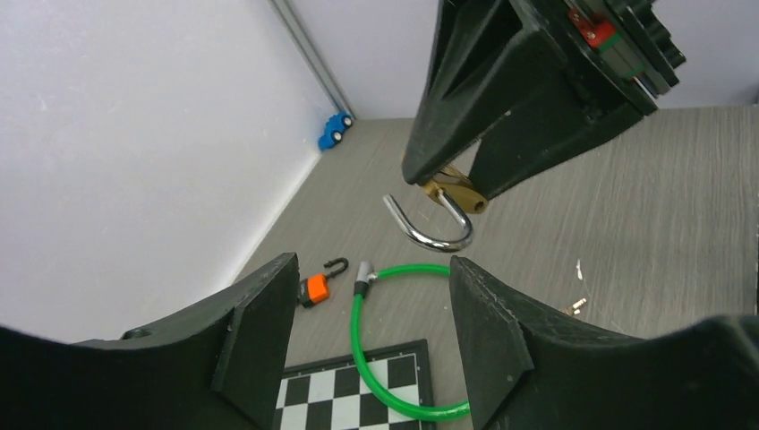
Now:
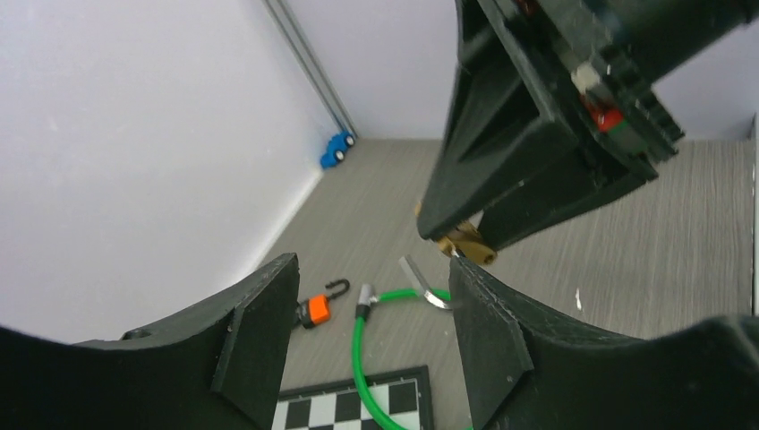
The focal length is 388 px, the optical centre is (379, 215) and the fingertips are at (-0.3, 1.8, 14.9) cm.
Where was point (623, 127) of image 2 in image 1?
[615, 42]
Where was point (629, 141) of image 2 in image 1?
[624, 64]
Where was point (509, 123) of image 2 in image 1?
[492, 49]
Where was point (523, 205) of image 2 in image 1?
[513, 148]
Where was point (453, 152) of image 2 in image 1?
[437, 90]
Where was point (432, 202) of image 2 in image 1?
[418, 144]
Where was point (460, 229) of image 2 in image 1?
[447, 174]
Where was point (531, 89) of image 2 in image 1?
[513, 1]
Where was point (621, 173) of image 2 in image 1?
[616, 104]
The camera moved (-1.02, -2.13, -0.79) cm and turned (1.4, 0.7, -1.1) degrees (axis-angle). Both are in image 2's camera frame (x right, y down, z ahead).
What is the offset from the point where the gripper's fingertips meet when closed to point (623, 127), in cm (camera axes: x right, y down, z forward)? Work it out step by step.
In image 1: (615, 42)
Lens distortion: small
With the camera's turn undone = (615, 42) rotated by (-1.4, -0.7, 1.1) degrees = (609, 59)
Disparity in y = 59 - 127 = -68 px
Pixels from centre = 59 - 215 = -156 px
Depth = (focal length · move down - pixels from centre · move ahead) / disparity = (388 · (-2.13) - (-156) · (-0.79)) / (-68) = (-826.44 - 123.24) / (-68) = -949.68 / (-68) = 14.0 cm
Right of the camera = (x - centre x) · depth / focal length = (623 - 379) · 14.0 / 388 = 8.8 cm
Down from the camera = (y - centre y) · depth / focal length = (127 - 215) · 14.0 / 388 = -3.2 cm
From the fingertips = (right, down, depth) - fingertips = (8.8, -3.2, 14.0) - (-0.3, 1.8, 14.9) = (9.1, -5.0, -0.9) cm
Between the fingers? no
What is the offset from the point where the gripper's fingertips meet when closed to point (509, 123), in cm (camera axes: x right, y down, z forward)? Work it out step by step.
In image 1: (492, 49)
Lens distortion: small
With the camera's turn undone = (492, 49) rotated by (-1.4, -0.7, 1.1) degrees = (489, 63)
Disparity in y = 63 - 123 = -60 px
Pixels from centre = 63 - 215 = -152 px
Depth = (focal length · move down - pixels from centre · move ahead) / disparity = (388 · (-2.13) - (-152) · (-0.79)) / (-60) = (-826.44 - 120.08) / (-60) = -946.52 / (-60) = 15.8 cm
Right of the camera = (x - centre x) · depth / focal length = (509 - 379) · 15.8 / 388 = 5.3 cm
Down from the camera = (y - centre y) · depth / focal length = (123 - 215) · 15.8 / 388 = -3.7 cm
From the fingertips = (right, down, depth) - fingertips = (5.3, -3.7, 15.8) - (-0.3, 1.8, 14.9) = (5.6, -5.5, 0.9) cm
Between the fingers? no
